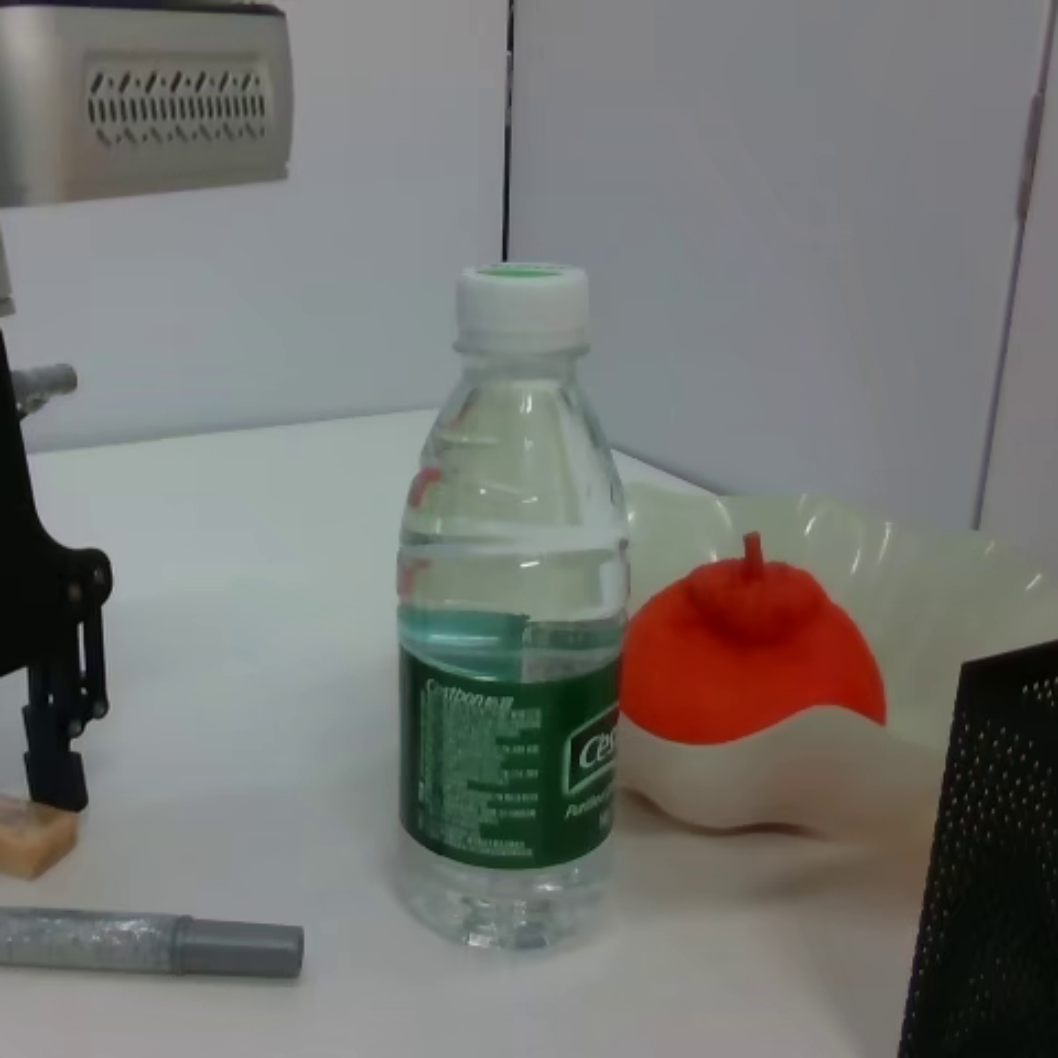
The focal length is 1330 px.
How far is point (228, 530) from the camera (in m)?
0.681
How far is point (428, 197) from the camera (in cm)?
87.1
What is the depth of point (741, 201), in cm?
69.2
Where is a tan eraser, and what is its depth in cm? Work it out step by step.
Pixel: (25, 838)
Edge pixels: (13, 878), (29, 800)
Apparent size = sqrt((29 - 13)**2 + (878 - 800)**2) = 80 px
Actual size ~ 2.3 cm
Depth = focal length * actual size / apparent size = 1330 * 2.3 / 80 = 38.2 cm
